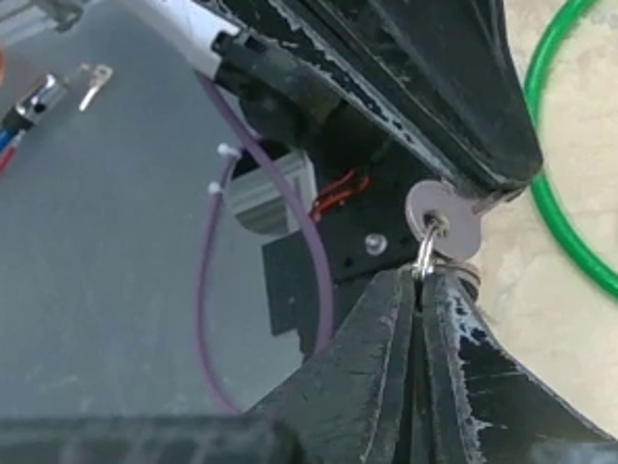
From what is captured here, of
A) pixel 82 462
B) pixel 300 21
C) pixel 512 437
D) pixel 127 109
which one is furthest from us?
pixel 127 109

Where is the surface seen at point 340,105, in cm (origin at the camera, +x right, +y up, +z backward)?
(2.0, 7.7, -54.3)

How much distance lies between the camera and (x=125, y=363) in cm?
63.1

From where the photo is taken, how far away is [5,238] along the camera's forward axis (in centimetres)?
74.6

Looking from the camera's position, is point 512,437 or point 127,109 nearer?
point 512,437

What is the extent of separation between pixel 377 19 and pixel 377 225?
16.46 inches

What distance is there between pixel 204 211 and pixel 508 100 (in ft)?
1.65

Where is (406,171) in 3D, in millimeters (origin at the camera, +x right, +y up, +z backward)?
(63, 38, -570)

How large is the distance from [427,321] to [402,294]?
0.035 ft

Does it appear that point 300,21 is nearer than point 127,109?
Yes

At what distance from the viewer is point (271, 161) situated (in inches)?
24.25

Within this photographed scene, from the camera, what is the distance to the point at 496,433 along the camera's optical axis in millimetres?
81

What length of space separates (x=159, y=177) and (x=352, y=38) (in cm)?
54.6

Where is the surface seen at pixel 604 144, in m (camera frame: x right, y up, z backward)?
(0.177, 0.052, -0.521)

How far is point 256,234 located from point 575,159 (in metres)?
0.22

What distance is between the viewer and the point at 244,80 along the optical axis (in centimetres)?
49.1

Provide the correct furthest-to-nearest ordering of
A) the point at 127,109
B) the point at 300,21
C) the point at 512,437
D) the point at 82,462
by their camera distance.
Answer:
1. the point at 127,109
2. the point at 300,21
3. the point at 512,437
4. the point at 82,462

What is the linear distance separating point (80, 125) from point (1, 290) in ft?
0.46

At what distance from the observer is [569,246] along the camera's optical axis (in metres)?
0.50

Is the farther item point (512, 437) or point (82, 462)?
point (512, 437)

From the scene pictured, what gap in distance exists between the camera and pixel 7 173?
0.78 metres

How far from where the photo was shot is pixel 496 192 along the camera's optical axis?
6.46 inches

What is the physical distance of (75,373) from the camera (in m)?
0.65
